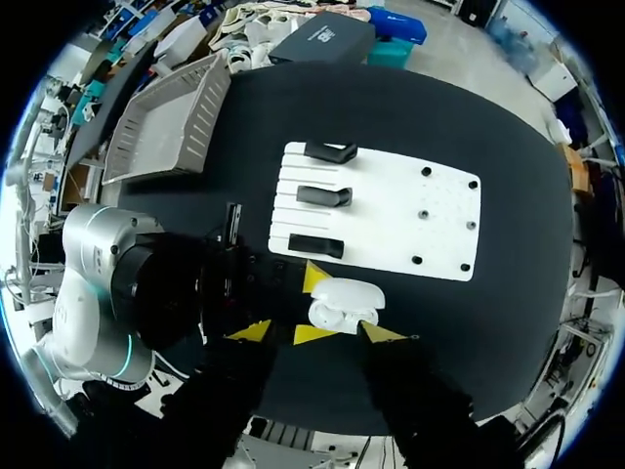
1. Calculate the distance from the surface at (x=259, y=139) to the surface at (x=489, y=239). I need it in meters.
0.395 meters
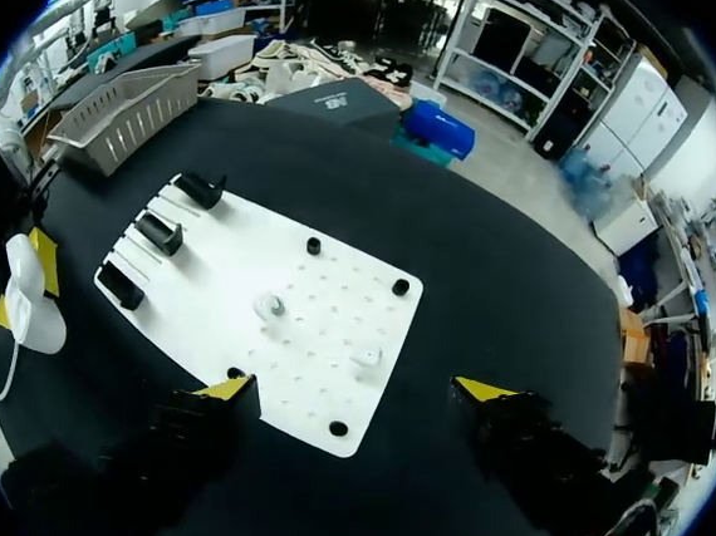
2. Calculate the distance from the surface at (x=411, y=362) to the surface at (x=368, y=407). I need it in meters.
0.052 meters
